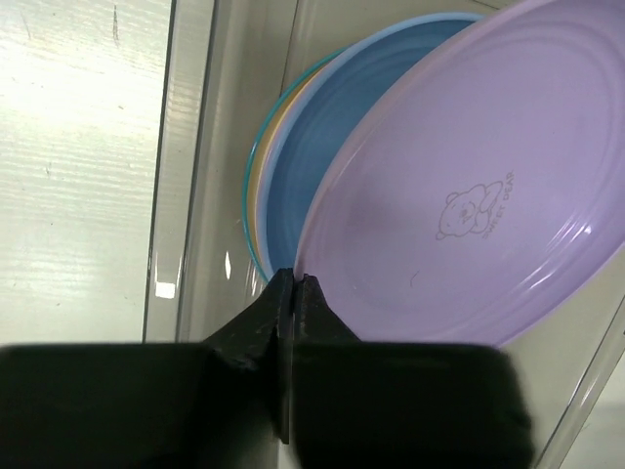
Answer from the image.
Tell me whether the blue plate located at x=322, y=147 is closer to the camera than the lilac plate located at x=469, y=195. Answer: no
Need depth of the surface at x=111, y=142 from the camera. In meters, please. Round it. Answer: It's 0.23 m away.
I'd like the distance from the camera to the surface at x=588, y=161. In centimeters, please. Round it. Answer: Close to 18 cm.
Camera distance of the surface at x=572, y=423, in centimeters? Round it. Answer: The surface at x=572, y=423 sits about 43 cm away.
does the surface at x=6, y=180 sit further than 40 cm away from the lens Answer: no
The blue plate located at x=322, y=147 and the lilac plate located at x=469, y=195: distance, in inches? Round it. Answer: Best guess: 3 in.
